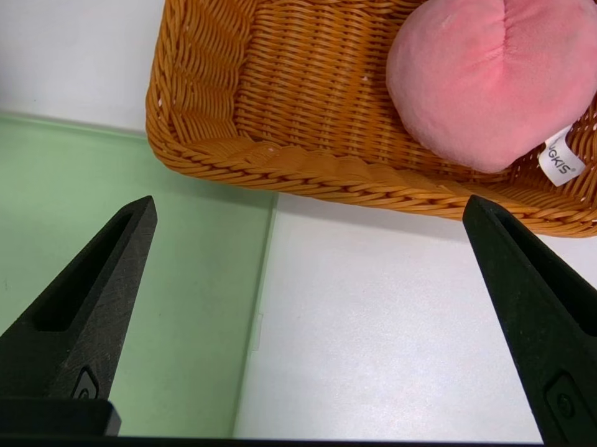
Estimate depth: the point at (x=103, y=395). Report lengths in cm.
7.8 cm.

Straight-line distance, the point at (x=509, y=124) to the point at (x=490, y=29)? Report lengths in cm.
5.4 cm.

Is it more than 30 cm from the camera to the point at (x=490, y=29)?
No.

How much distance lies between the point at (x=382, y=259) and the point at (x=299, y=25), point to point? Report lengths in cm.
19.8 cm.

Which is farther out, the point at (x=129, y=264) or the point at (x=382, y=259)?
The point at (x=382, y=259).

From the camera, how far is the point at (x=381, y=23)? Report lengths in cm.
32.3 cm.

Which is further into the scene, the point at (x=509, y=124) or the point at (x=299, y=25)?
The point at (x=299, y=25).

